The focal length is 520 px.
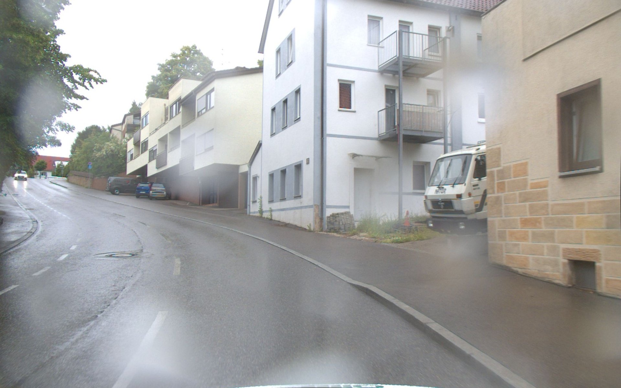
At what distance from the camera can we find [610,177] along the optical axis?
7163mm

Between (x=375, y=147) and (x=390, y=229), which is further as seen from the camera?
(x=375, y=147)

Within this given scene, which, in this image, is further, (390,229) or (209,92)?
(209,92)

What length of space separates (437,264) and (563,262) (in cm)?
328

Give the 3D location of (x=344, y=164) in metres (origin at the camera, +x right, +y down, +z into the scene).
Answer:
(1.07, -0.96, 19.65)

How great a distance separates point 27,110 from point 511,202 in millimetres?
14729

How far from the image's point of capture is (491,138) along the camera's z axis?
391 inches

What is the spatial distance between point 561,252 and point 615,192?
1341 mm

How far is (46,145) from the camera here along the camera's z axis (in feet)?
70.8

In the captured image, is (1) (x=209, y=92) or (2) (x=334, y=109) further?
(1) (x=209, y=92)

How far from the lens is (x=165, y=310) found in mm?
7084

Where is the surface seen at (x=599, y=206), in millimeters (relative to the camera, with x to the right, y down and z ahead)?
(3995, 204, 7352)

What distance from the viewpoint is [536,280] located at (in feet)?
28.3

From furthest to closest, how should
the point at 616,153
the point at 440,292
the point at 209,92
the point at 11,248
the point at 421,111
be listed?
the point at 209,92, the point at 421,111, the point at 11,248, the point at 440,292, the point at 616,153

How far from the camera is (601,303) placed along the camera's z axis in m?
7.10

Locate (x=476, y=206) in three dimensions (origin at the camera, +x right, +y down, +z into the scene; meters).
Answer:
(3.75, 0.35, 12.16)

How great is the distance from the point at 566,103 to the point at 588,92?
1.77 ft

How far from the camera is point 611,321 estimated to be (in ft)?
20.0

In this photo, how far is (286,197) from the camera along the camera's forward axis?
23111mm

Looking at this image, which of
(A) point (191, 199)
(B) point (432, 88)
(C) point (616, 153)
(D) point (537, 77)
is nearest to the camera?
(C) point (616, 153)

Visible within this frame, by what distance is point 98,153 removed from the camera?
68173 millimetres

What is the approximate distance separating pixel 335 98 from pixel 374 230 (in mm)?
5501

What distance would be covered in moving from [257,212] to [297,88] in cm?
783
